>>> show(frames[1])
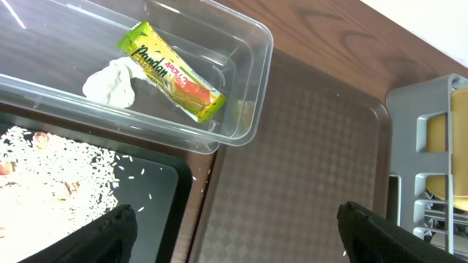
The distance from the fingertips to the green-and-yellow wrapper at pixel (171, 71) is 9.2 inches.
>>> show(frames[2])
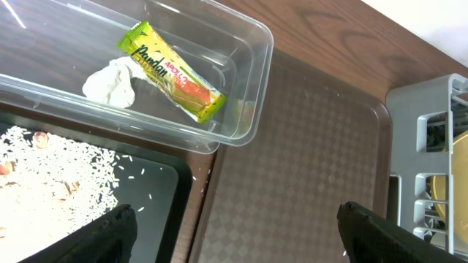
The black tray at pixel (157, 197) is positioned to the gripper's left.
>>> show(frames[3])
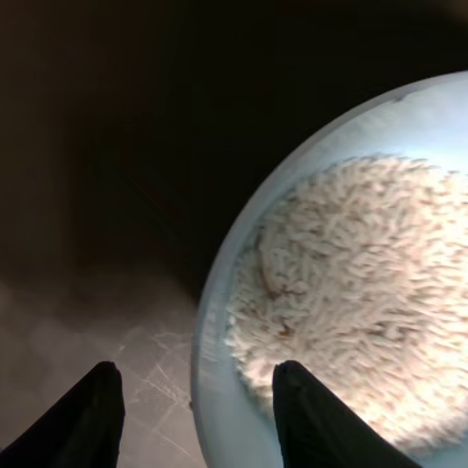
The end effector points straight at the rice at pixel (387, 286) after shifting 2.3 inches to the right and 0.1 inches up.
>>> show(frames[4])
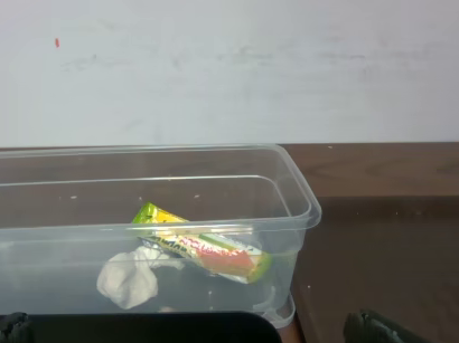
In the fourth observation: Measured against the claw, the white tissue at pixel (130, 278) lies left.
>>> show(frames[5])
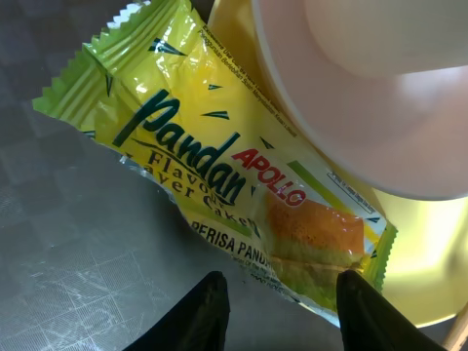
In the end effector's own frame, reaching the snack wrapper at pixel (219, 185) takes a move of 0.7 inches to the left, 1.0 inches up and 0.6 inches forward.
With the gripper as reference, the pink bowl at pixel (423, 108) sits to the right.
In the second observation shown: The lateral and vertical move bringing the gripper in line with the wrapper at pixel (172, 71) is 3.0 inches to the left and 0.5 inches up.
